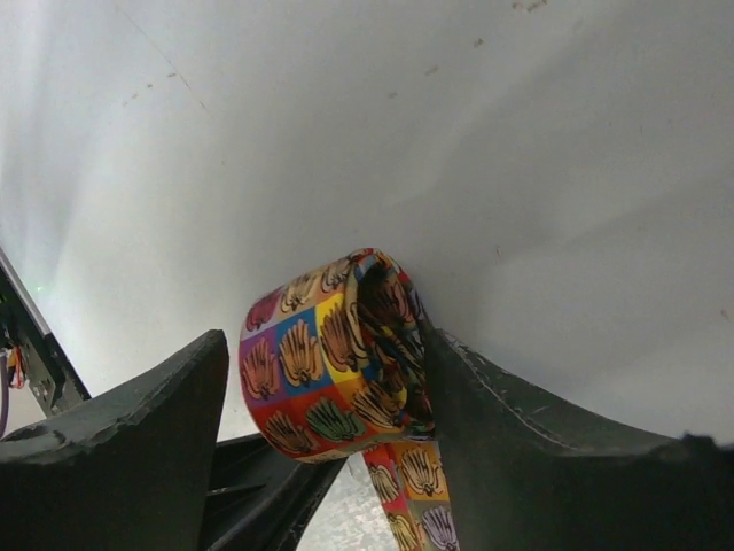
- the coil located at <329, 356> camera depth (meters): 0.138
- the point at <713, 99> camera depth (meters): 0.111
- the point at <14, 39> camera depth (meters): 0.290
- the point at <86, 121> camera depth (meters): 0.267
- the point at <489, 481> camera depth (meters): 0.088
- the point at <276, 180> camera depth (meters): 0.195
